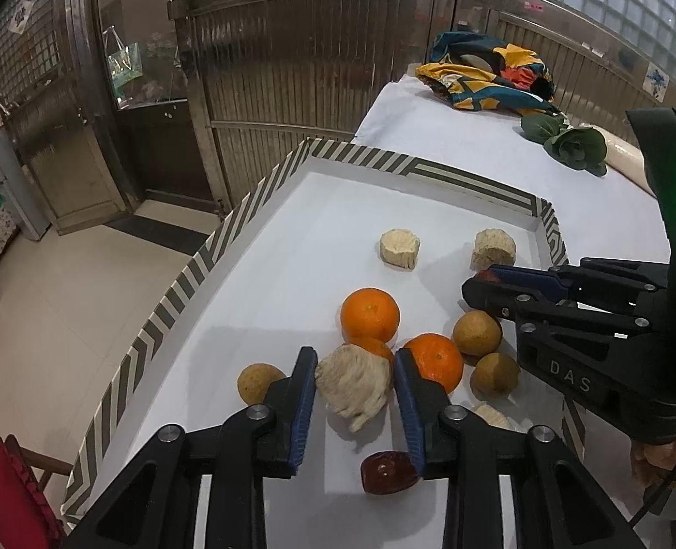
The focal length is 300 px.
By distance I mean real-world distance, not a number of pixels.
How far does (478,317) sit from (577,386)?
2.96 inches

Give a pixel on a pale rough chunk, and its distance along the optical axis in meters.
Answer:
(352, 386), 0.106 meters

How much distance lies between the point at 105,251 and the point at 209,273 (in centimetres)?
166.7

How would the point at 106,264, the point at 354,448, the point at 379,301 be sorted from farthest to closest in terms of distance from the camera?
the point at 106,264 > the point at 379,301 > the point at 354,448

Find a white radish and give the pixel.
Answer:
[625,162]

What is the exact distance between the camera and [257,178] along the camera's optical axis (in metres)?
1.044

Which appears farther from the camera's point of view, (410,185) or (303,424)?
(410,185)

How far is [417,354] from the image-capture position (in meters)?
0.131

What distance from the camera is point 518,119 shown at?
428 mm

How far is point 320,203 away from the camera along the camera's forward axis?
24.1 centimetres

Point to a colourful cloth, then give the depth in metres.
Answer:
[488,80], 0.398 metres

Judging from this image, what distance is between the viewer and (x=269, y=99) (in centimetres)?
77.8

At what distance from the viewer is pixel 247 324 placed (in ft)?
0.561

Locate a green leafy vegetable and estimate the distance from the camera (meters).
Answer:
(573, 145), 0.334 meters

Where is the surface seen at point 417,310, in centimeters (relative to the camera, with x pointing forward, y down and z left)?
(17.8, 2.2, -4.9)

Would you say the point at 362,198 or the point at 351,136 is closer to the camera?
the point at 362,198

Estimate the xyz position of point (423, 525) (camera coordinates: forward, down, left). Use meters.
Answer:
(0.100, 0.119, -0.039)

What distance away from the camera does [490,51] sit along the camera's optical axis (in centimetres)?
41.3

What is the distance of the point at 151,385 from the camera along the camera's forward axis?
0.134 m

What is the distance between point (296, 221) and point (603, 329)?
0.210m

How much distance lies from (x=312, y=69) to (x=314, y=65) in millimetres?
15
